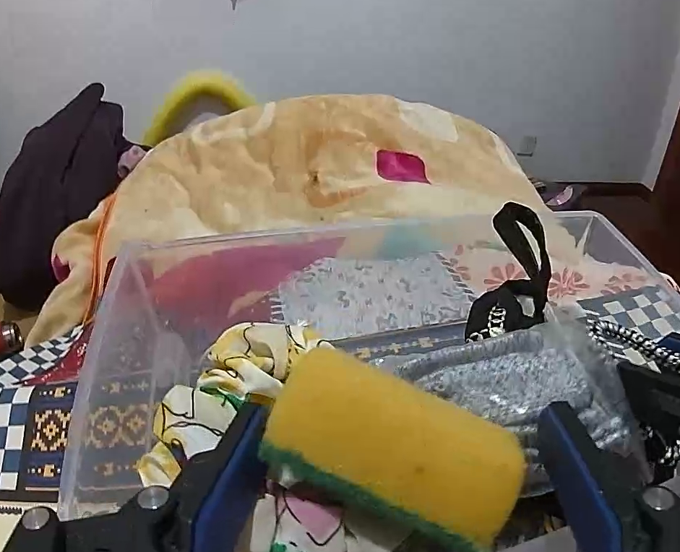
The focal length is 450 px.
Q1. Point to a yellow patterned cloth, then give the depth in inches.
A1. x=241, y=363, 5.3 inches

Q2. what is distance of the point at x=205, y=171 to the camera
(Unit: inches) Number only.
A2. 26.7

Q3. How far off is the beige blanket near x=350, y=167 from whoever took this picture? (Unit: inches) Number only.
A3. 26.6

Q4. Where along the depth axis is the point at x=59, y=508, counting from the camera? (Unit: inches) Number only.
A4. 3.7

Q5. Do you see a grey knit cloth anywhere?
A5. yes

